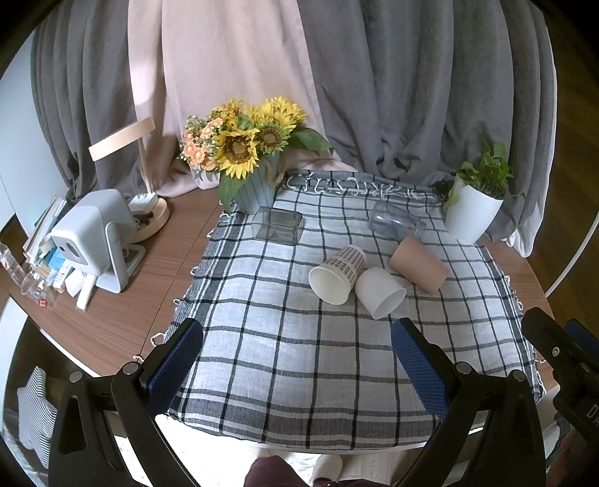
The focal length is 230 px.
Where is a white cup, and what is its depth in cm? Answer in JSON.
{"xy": [380, 292], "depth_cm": 31.7}
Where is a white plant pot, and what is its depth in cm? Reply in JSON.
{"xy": [472, 213], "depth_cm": 41.3}
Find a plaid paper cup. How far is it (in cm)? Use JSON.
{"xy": [337, 274], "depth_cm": 33.3}
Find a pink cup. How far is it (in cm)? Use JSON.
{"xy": [419, 263], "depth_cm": 36.3}
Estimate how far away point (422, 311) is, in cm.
35.4
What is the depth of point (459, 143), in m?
0.46
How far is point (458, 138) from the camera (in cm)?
45.7
